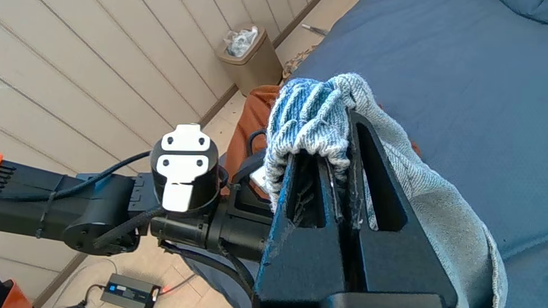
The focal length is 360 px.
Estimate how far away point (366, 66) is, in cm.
95.6
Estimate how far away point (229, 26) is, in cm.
173.5
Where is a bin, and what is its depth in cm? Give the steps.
Pixel: (253, 70)
Opposite edges: (228, 74), (275, 51)
Size in pixels = √((275 - 228)² + (74 - 51)²) = 52 px
Actual size ≈ 25.6 cm
Depth = focal length · actual size / size in pixels = 360 · 25.6 / 52 = 177.2 cm
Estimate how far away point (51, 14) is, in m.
1.125
